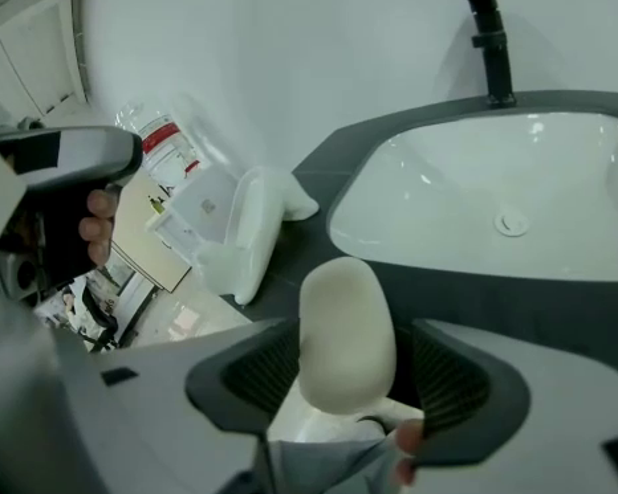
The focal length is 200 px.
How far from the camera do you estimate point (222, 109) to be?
0.636m

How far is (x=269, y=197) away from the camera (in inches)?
7.98

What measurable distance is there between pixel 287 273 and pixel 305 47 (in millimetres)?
490

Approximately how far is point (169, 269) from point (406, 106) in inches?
144.53

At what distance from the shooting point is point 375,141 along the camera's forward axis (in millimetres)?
302

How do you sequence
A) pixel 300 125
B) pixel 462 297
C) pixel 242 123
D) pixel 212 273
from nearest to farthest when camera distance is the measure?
pixel 462 297 → pixel 212 273 → pixel 300 125 → pixel 242 123

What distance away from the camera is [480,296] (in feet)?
0.315

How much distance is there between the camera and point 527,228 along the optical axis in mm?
191

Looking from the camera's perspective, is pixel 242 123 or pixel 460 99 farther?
pixel 242 123

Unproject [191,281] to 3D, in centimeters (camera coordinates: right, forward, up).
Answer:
(-172.4, 288.1, -52.9)

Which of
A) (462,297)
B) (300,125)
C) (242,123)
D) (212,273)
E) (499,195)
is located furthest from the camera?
(242,123)

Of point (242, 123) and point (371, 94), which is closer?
point (371, 94)

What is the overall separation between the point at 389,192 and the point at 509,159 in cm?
21.5

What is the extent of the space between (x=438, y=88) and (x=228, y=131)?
2.482ft

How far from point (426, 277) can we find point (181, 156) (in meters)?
1.014

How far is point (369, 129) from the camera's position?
358 mm

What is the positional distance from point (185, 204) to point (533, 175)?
107.6cm

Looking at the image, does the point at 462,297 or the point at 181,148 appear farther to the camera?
the point at 181,148

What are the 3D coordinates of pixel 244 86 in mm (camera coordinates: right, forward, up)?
(-223, 505, 478)

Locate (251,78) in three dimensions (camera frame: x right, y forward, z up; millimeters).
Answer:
(-194, 471, 478)

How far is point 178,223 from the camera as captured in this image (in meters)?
0.935

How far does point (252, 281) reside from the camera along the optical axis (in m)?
0.200

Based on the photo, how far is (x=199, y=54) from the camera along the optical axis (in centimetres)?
47.2
